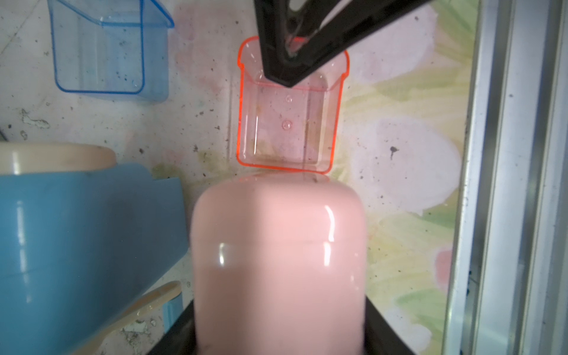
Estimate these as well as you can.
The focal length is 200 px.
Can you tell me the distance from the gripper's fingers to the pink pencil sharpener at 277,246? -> 2.1 in
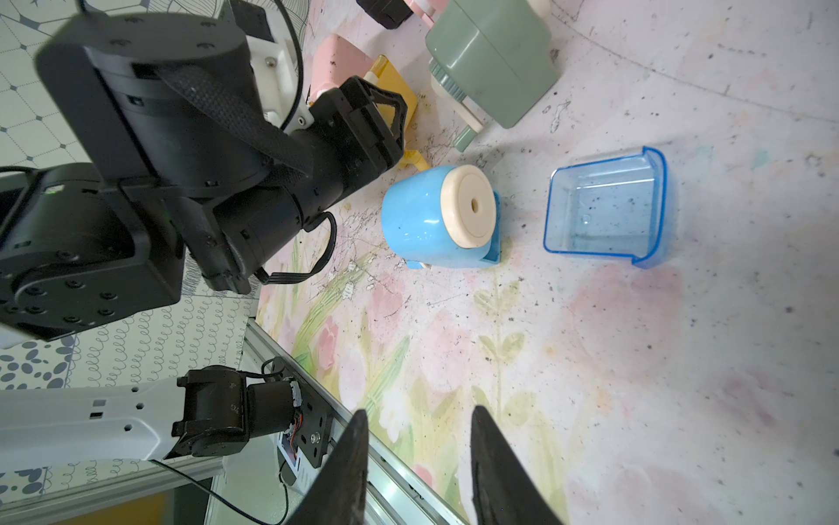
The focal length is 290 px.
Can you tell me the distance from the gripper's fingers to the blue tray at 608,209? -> 6.6 in
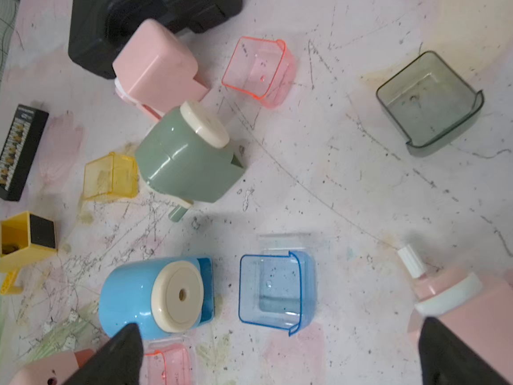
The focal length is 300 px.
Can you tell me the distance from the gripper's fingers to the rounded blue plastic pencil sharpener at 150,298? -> 6.2 in
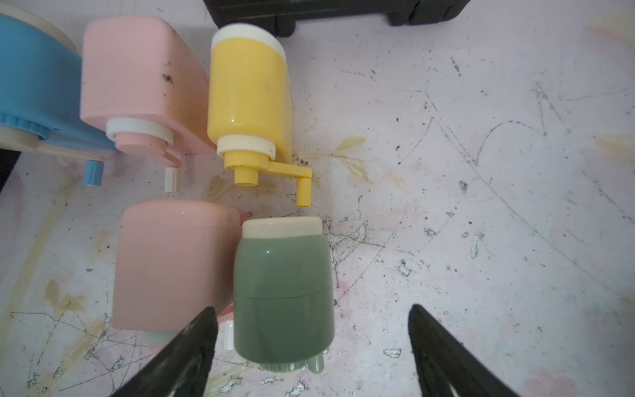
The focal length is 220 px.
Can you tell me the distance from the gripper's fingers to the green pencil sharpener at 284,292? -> 0.8 in
